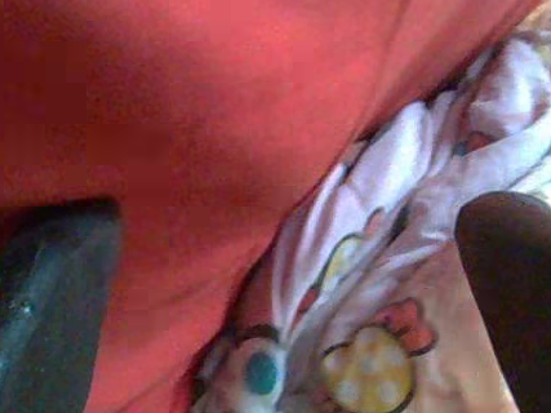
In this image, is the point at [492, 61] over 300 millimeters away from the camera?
yes

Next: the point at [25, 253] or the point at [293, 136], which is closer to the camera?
the point at [25, 253]

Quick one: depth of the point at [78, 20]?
64 millimeters

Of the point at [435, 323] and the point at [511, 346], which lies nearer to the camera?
the point at [511, 346]

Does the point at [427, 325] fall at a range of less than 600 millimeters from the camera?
yes

